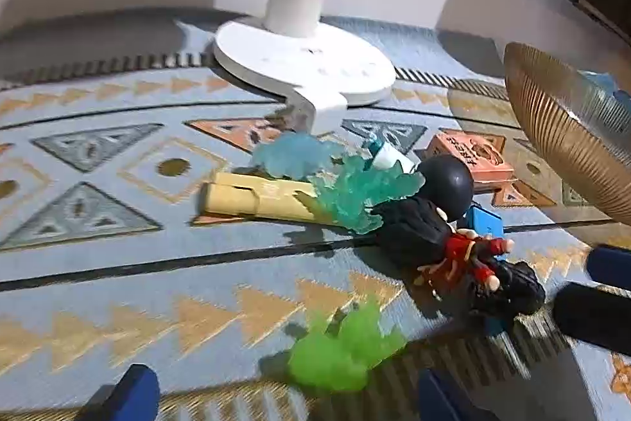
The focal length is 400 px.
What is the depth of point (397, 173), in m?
0.19
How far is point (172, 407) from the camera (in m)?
0.13
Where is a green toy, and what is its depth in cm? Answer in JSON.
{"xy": [323, 361], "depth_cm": 14.5}
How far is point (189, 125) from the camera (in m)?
0.23
